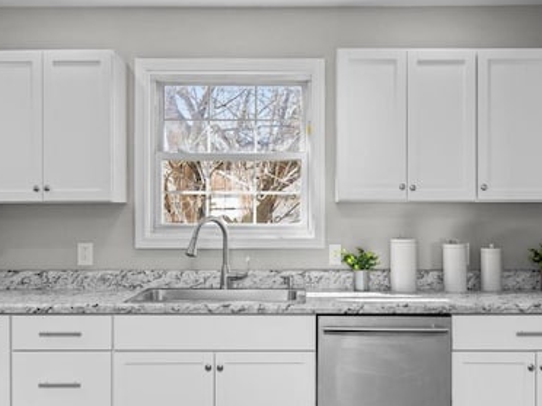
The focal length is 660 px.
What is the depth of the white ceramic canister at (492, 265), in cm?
338.9
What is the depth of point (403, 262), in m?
3.355
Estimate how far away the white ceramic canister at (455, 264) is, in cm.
335.7
